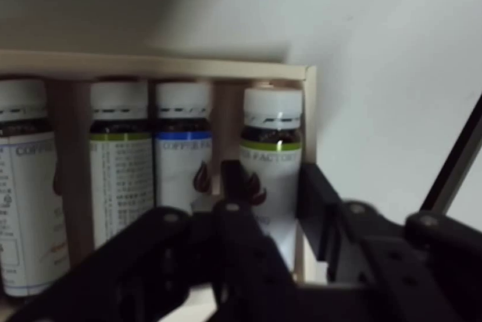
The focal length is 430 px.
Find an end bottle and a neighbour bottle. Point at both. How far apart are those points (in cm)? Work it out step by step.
End bottle: pixel (277, 158), depth ≈ 16.3 cm
Neighbour bottle: pixel (181, 147), depth ≈ 16.4 cm
Gap in the image plane ≈ 3.7 cm
Depth gap = 16.4 - 16.3 = 0.1 cm
Distance = sqrt(gap in the image plane^2 + depth gap^2) = sqrt(3.7^2 + 0.1^2) = 3.7 cm
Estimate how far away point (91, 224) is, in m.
0.175
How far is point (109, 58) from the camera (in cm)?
15.1
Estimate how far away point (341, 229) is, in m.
0.127
